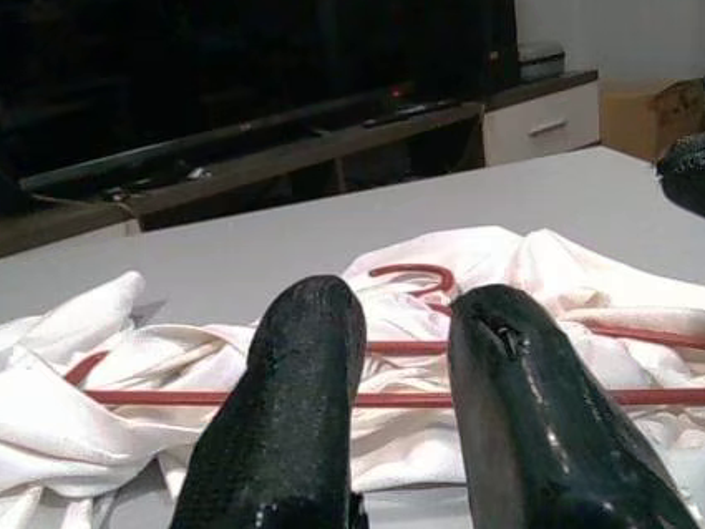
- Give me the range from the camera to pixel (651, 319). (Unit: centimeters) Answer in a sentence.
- The depth is 33.0 centimetres.
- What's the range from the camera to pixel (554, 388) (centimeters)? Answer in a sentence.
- The depth is 7.1 centimetres.
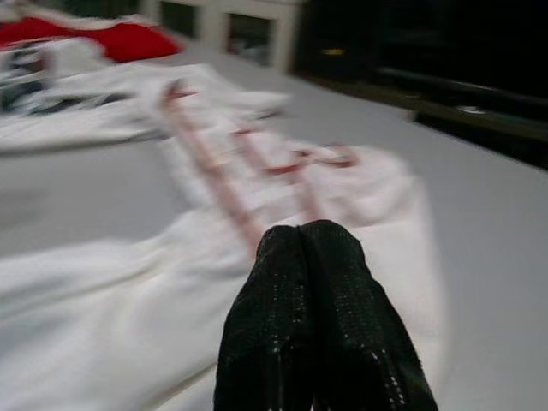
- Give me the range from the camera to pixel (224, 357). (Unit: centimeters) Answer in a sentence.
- The depth is 6.1 centimetres.
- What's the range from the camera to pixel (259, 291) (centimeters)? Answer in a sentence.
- The depth is 6.7 centimetres.
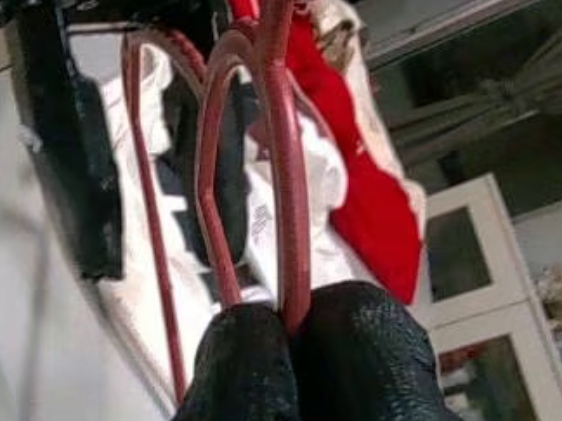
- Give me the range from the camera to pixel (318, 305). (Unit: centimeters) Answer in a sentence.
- The depth is 8.6 centimetres.
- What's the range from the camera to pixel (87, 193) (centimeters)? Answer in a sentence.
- The depth is 16.7 centimetres.
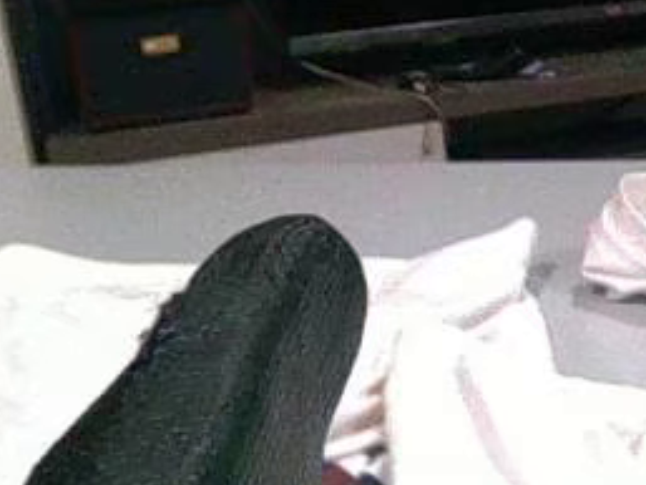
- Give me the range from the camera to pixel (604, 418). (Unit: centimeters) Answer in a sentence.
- The depth is 38.4 centimetres.
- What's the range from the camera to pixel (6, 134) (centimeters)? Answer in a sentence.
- The depth is 145.0 centimetres.
